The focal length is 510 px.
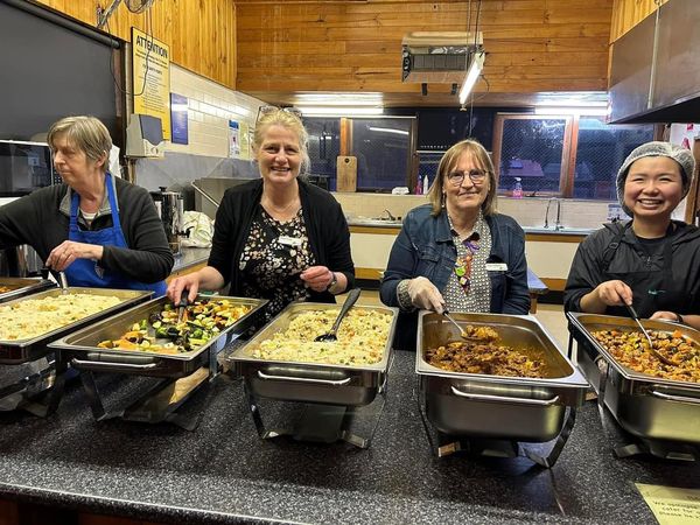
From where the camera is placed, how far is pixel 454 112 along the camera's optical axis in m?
6.25

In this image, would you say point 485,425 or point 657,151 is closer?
point 485,425

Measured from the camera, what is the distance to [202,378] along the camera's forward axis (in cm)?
138

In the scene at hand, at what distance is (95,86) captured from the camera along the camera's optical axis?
11.0 ft

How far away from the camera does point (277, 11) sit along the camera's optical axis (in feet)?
17.7

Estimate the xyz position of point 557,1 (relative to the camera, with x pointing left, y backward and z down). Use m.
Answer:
(-2.04, -5.00, -2.57)

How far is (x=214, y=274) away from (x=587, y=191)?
18.5ft

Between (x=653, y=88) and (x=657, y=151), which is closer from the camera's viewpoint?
(x=657, y=151)

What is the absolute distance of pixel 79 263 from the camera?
5.82ft

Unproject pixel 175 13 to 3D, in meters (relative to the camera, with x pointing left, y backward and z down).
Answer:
(1.44, -4.19, -2.06)

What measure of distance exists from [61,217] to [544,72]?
4785mm

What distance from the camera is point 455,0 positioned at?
5105mm

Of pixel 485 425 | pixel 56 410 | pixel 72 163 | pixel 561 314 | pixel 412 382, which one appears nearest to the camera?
pixel 485 425

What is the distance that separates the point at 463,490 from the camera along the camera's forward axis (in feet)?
3.18

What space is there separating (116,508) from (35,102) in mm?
2756

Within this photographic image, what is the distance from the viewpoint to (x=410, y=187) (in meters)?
6.59

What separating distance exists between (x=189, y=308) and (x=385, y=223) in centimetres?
452

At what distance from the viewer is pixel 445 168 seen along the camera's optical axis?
1774mm

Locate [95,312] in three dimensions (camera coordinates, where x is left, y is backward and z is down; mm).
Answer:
(725, -1440, 141)

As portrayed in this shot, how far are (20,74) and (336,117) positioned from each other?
4.33 meters

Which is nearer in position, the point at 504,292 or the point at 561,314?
the point at 504,292

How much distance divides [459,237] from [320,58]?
4223 millimetres

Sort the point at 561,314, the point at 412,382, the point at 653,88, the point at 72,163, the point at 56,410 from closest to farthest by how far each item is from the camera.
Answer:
the point at 56,410, the point at 412,382, the point at 72,163, the point at 653,88, the point at 561,314
